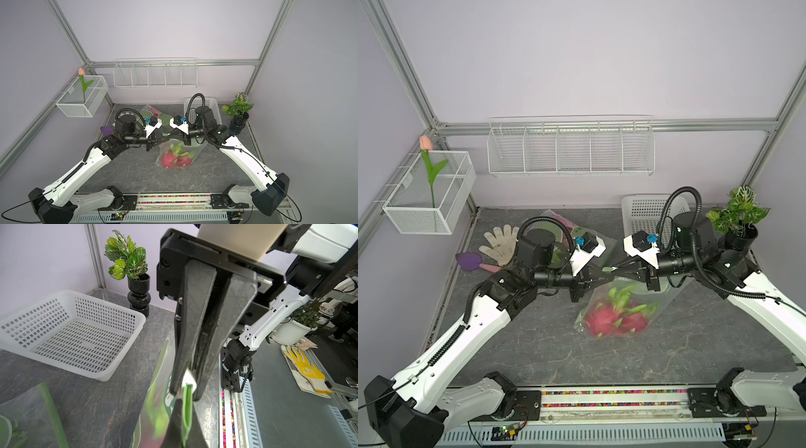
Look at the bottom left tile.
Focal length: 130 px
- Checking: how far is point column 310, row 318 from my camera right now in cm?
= 63.3
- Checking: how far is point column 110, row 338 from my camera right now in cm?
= 49.9
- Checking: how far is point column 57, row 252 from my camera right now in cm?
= 51.0
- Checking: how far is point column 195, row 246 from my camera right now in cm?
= 9.0
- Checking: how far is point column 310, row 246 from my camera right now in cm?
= 20.9
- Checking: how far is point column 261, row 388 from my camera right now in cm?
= 49.4
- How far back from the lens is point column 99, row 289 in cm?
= 74.8
